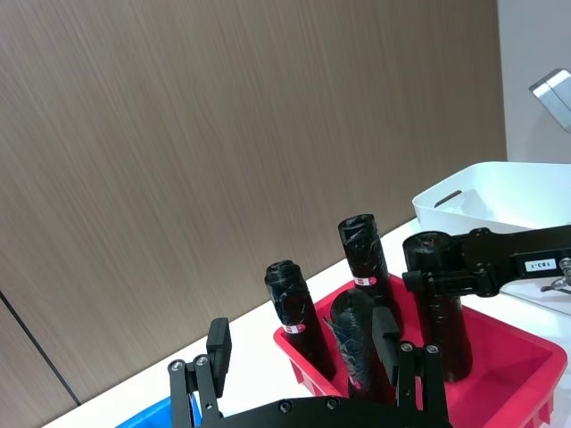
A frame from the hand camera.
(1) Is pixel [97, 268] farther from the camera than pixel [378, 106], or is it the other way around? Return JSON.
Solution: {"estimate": "pixel [378, 106]"}
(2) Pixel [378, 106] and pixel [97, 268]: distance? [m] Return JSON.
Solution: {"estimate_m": 0.547}
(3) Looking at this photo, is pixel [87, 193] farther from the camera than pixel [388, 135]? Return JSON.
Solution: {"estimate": false}
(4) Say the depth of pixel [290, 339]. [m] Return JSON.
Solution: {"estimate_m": 0.401}
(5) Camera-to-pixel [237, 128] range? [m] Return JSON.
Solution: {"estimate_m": 0.550}
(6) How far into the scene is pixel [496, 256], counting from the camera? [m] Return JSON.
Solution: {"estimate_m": 0.299}
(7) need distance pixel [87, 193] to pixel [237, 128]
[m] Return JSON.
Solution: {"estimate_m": 0.233}
